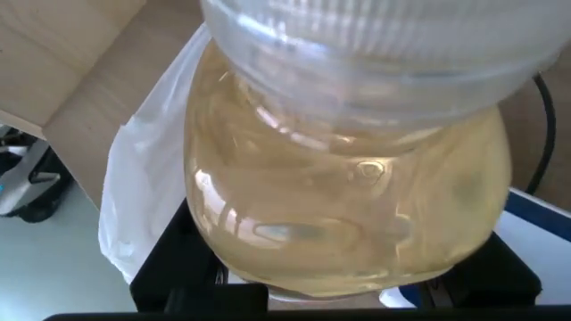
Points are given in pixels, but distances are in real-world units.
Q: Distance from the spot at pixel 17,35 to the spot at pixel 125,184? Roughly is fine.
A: The estimated distance from the spot at pixel 17,35 to the spot at pixel 125,184 is 41 cm.
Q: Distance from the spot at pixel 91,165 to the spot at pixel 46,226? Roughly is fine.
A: The estimated distance from the spot at pixel 91,165 to the spot at pixel 46,226 is 151 cm.
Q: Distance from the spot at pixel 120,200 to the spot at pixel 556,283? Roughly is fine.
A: The estimated distance from the spot at pixel 120,200 to the spot at pixel 556,283 is 30 cm.
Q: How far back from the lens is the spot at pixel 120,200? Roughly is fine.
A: Along the camera's viewing axis, the spot at pixel 120,200 is 25 cm out.
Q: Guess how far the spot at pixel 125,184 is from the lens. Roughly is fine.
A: From where the picture was taken, the spot at pixel 125,184 is about 26 cm away.
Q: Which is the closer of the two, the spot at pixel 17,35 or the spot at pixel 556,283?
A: Of the spot at pixel 17,35 and the spot at pixel 556,283, the lower depth value goes to the spot at pixel 556,283.
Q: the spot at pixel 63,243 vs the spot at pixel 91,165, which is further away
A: Comparing the spot at pixel 63,243 with the spot at pixel 91,165, the object at greater depth is the spot at pixel 63,243.
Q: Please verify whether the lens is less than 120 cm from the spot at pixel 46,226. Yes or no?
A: no
